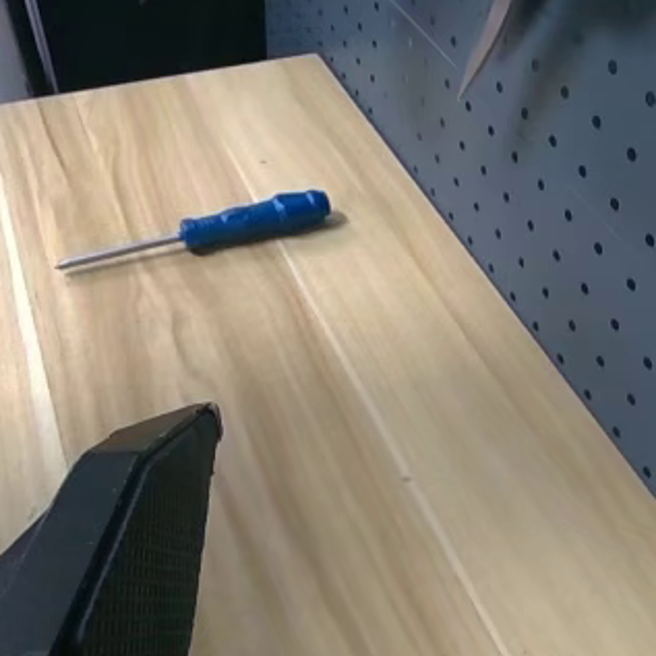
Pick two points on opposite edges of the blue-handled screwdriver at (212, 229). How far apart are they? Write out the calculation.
Physical size ≈ 15.3 cm
Edge pixels: (56, 265), (328, 204)
Size in pixels = √((328 - 56)² + (265 - 204)²) = 279 px
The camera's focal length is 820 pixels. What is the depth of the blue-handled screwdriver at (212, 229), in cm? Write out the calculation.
Depth = focal length × physical size / size in pixels = 820 × 15.3 / 279 = 45.0 cm
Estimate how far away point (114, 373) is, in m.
0.397
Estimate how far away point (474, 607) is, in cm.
33.0
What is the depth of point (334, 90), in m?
0.581
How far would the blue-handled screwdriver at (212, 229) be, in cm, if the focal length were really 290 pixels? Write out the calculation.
Depth = focal length × physical size / size in pixels = 290 × 15.3 / 279 = 15.9 cm
